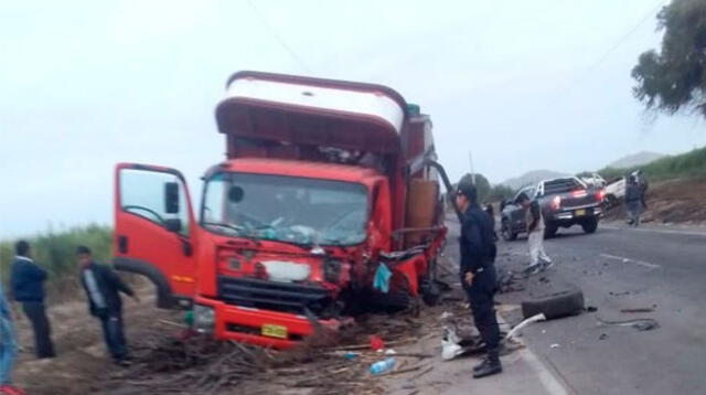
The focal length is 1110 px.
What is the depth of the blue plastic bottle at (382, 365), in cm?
1171.9
